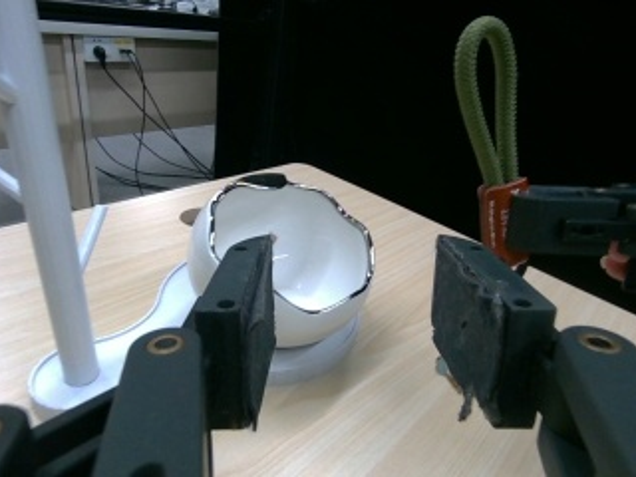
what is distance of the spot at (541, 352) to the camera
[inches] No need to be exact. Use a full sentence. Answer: From the viewpoint of this photo, the spot at (541, 352) is 3 in away.
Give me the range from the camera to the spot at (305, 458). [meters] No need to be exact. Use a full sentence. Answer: The distance from the camera to the spot at (305, 458) is 0.26 m.
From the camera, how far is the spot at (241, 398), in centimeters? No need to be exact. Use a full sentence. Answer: The spot at (241, 398) appears at a camera distance of 8 cm.
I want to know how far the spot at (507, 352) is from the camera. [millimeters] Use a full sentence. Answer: The z-distance from the camera to the spot at (507, 352) is 76 mm.
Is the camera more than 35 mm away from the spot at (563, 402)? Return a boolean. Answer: true
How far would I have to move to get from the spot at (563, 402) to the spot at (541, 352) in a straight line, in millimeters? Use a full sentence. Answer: The actual distance between the spot at (563, 402) and the spot at (541, 352) is close to 10 mm.
